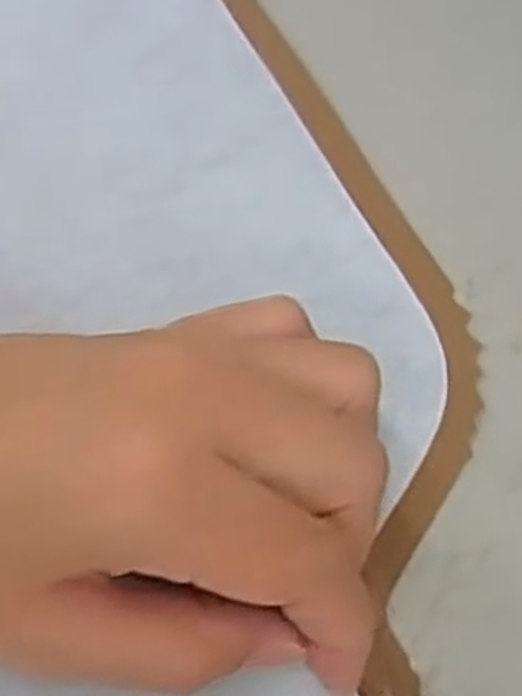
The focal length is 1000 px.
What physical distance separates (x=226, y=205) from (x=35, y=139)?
6.2cm

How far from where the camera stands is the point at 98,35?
310mm

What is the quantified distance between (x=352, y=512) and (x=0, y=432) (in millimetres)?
75

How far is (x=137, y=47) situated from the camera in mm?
307

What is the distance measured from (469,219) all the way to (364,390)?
0.08 meters

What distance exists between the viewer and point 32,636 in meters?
0.21

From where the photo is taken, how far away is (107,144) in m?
0.30

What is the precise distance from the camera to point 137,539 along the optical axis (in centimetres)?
19.7

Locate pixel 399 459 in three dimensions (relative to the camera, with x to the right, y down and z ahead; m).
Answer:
(0.035, 0.028, 0.258)

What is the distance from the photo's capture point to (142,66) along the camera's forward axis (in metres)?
0.30

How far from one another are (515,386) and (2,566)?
137mm

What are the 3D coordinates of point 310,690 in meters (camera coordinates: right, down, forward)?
(0.012, 0.077, 0.244)

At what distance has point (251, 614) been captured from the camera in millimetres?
227

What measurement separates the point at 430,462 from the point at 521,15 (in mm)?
153

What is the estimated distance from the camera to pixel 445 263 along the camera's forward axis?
0.28 meters

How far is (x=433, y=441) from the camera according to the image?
26.1 cm

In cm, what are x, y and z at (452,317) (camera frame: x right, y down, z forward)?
(5.3, -0.8, 27.4)

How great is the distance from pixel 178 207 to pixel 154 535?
11.7cm
